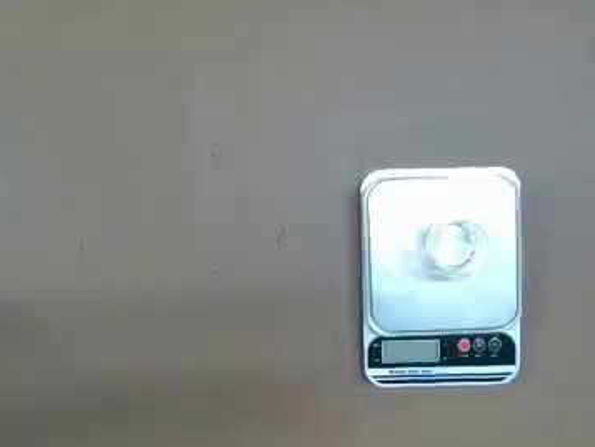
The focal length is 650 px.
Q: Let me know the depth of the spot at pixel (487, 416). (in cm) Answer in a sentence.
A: The spot at pixel (487, 416) lies at roughly 61.1 centimetres from the camera.
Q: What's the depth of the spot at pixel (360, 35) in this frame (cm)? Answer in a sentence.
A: By my estimate, the spot at pixel (360, 35) is 61.1 centimetres from the camera.
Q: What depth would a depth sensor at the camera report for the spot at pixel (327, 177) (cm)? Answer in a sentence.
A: Relative to the camera, the spot at pixel (327, 177) sits at a depth of 61.6 centimetres.
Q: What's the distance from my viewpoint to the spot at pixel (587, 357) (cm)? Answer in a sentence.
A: The z-distance from the camera to the spot at pixel (587, 357) is 60.6 centimetres.
